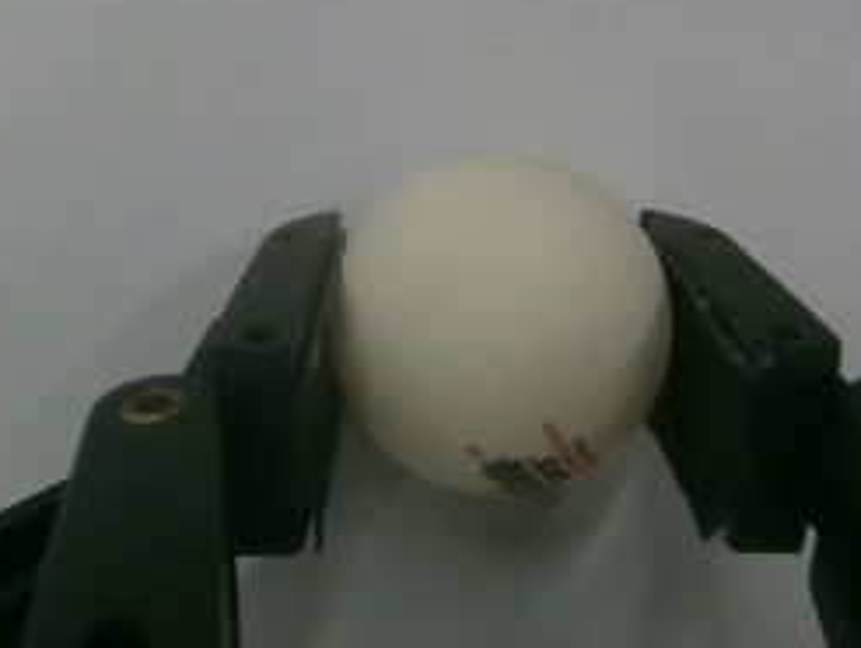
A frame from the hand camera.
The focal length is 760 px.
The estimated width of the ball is 3.2 centimeters.
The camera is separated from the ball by 6.5 centimeters.
